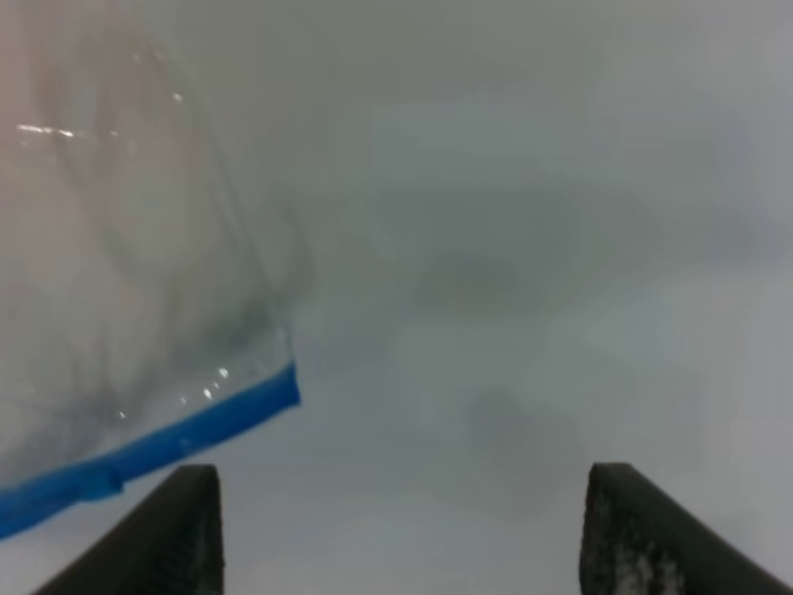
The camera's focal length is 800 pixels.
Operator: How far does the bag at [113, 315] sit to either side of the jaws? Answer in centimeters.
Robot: left: 7.2
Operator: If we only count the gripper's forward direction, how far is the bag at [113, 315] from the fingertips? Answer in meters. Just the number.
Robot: 0.109
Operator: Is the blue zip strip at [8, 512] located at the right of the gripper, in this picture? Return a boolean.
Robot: false
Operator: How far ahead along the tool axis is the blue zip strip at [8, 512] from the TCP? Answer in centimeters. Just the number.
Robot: 9.8
